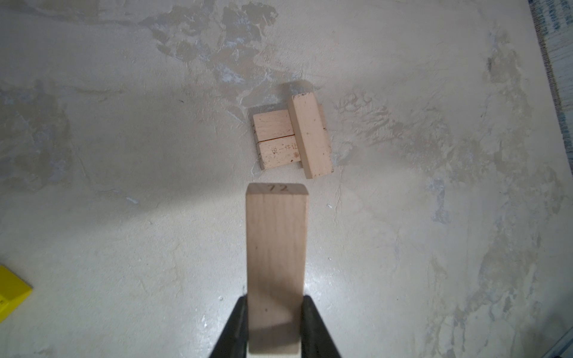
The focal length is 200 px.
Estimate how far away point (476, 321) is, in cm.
26.8
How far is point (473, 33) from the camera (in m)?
0.303
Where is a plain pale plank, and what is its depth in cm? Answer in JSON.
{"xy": [277, 203], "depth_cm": 7.7}
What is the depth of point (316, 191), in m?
0.218
